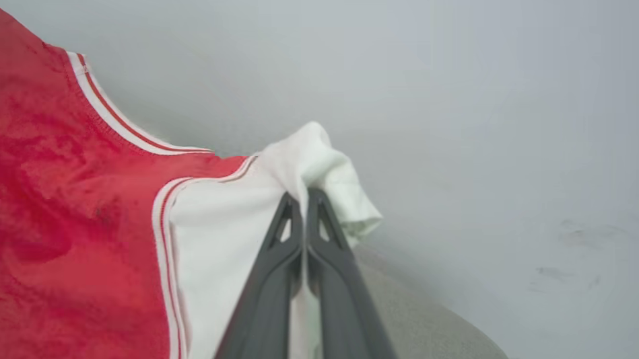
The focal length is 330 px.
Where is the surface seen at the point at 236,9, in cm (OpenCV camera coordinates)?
(-11.3, -23.1, 43.5)

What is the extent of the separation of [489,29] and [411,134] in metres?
0.16

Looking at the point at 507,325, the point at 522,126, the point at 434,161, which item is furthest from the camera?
the point at 507,325

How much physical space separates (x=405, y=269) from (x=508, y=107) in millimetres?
384

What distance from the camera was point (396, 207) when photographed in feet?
1.88

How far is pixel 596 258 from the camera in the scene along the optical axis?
514 millimetres

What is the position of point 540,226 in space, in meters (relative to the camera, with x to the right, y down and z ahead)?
(0.334, 0.071, 0.508)

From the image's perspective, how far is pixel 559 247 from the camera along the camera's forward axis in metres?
0.52

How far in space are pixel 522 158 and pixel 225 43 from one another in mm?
444

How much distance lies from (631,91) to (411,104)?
23.4 centimetres

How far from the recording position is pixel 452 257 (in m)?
0.61

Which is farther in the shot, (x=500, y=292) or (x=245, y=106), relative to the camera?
(x=500, y=292)

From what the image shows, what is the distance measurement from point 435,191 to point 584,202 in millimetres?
194

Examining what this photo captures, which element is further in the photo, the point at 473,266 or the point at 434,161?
the point at 473,266

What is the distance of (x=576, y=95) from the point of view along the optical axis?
0.38 metres

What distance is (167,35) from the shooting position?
0.49 meters

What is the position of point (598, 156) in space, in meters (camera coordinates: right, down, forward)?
(0.347, -0.028, 0.415)

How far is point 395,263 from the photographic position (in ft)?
2.21

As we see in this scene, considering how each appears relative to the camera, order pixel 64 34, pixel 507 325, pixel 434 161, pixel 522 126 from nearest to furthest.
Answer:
pixel 522 126
pixel 434 161
pixel 64 34
pixel 507 325

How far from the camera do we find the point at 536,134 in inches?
16.60

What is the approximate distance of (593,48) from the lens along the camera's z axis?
34.7 centimetres

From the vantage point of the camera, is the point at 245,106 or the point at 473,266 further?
the point at 473,266

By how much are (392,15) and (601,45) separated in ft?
0.71
